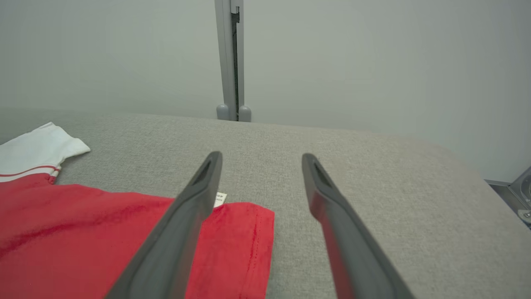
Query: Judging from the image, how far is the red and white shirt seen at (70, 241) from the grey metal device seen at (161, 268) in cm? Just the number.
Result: 17
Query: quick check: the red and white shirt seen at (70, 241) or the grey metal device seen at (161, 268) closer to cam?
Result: grey metal device
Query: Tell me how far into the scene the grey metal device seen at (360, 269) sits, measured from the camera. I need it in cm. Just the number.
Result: 6
